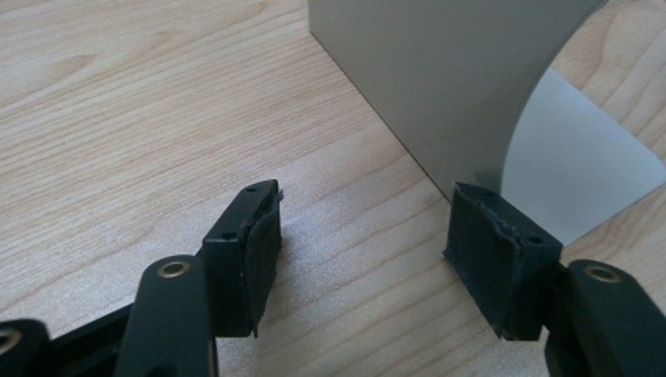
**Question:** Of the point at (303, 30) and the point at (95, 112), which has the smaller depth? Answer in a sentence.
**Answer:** The point at (95, 112) is nearer the lens.

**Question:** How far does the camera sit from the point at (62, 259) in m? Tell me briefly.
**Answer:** Depth: 0.103 m.

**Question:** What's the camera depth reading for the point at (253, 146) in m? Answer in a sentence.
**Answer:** I'd estimate 0.128 m.

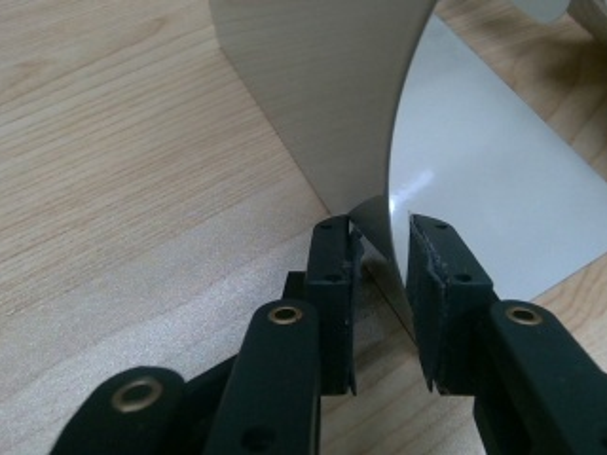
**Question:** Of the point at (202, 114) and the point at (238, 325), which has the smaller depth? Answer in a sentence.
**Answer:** The point at (238, 325) is nearer the lens.

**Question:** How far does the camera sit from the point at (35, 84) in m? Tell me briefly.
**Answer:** Depth: 0.152 m.

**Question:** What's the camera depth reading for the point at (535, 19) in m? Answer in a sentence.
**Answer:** I'd estimate 0.165 m.

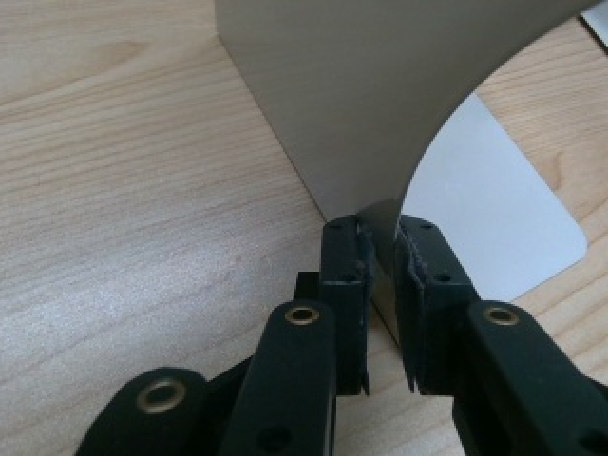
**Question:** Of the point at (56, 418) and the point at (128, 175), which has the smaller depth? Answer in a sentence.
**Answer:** The point at (56, 418) is nearer the lens.

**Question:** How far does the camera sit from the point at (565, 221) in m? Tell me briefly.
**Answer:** Depth: 0.141 m.

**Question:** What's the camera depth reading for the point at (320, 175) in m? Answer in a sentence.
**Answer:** I'd estimate 0.109 m.

